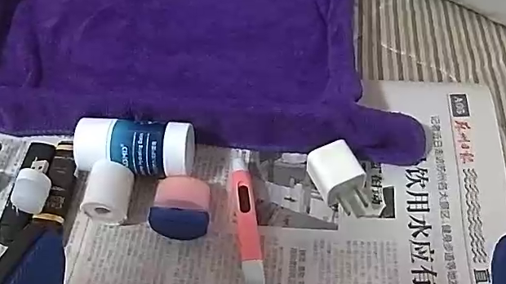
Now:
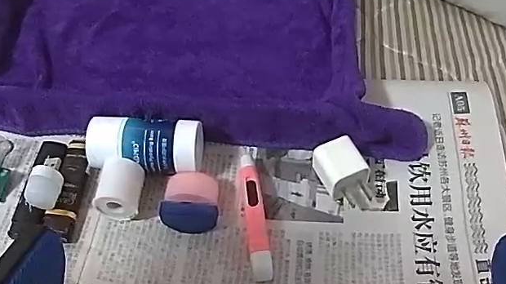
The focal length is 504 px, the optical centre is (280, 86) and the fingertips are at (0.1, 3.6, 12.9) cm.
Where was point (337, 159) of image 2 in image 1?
[332, 163]
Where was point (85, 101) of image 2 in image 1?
[74, 101]
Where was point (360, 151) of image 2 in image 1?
[356, 155]
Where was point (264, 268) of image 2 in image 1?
[256, 276]
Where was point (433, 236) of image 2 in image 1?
[430, 244]
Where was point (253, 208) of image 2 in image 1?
[245, 214]
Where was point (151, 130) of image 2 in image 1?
[140, 133]
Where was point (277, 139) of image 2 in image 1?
[270, 142]
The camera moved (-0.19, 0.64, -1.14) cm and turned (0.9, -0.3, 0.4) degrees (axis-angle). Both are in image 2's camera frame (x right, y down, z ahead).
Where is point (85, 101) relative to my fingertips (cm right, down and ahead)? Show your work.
Match in image 1: (74, 101)
Lens distortion: too large to triangulate
Depth by eye ≈ 33.4 cm
Right of the camera ≈ -13.6 cm
Down from the camera ≈ 1.1 cm
Offset = (right, down, depth) − fingertips = (-13.6, 1.1, 33.4) − (0.1, 3.6, 12.9) = (-13.7, -2.5, 20.5) cm
If I closed now, would that point be between the fingertips? no
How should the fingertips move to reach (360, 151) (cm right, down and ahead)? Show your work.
Match in image 1: (356, 155)
Lens distortion: small
With the camera's turn undone = (356, 155) rotated by (-0.9, 0.3, -0.4) degrees = (359, 163)
Disparity in y = 163 − 151 = 12 px
Pixels from centre = 163 − 86 = 77 px
Depth = (focal length × move down − pixels from centre × move ahead) / disparity = (504 × 0.64 − 77 × (-1.14)) / 12 = (322.56 − (-87.78)) / 12 = 410.34 / 12 = 34.2 cm
Right of the camera = (x − centre x) × depth / focal length = (360 − 280) × 34.2 / 504 = 5.4 cm
Down from the camera = (y − centre y) × depth / focal length = (151 − 86) × 34.2 / 504 = 4.4 cm
Offset = (right, down, depth) − fingertips = (5.4, 4.4, 34.2) − (0.1, 3.6, 12.9) = (5.3, 0.8, 21.3) cm
If I closed now, would that point be between the fingertips? no
